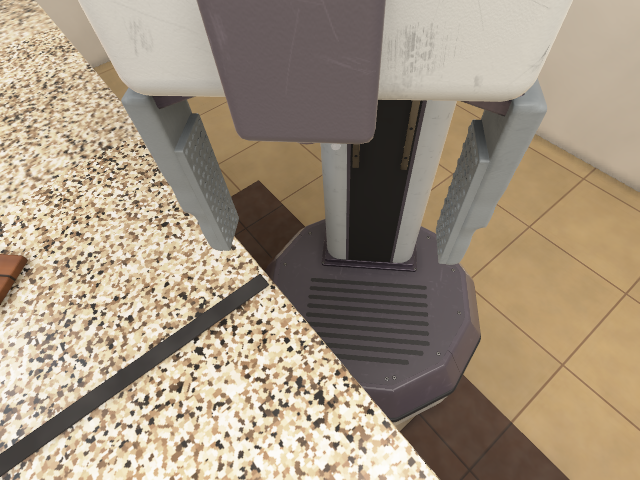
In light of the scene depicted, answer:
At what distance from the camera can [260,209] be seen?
1.37 metres

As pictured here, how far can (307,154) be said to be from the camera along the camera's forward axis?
1.51 metres

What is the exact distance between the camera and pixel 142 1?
85 mm

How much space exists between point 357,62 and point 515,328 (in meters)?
1.18

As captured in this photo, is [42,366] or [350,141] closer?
[350,141]

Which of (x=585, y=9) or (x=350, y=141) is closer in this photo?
(x=350, y=141)

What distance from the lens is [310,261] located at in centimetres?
94.3

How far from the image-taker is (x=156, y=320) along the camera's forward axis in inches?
13.82

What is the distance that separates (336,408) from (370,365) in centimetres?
52.2

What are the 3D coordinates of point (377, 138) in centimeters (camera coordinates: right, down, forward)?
(9.0, -15.8, 59.7)

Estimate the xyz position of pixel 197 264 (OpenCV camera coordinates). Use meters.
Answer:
(-0.122, 0.024, 0.382)

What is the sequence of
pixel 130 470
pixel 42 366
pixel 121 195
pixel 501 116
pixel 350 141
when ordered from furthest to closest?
pixel 121 195
pixel 42 366
pixel 130 470
pixel 501 116
pixel 350 141

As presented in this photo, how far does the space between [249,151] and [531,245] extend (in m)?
1.08

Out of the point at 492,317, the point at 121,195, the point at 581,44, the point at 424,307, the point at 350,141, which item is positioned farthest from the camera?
the point at 581,44

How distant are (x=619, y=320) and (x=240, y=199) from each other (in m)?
1.23

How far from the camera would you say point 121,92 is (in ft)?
5.97

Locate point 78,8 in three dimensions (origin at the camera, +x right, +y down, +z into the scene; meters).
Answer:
(-1.111, -1.065, 1.762)

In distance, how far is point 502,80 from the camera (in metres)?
0.09

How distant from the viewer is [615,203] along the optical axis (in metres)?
1.30

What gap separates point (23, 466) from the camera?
0.952 feet

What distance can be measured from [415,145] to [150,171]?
0.39 metres

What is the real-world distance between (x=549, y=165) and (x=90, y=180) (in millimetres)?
1485
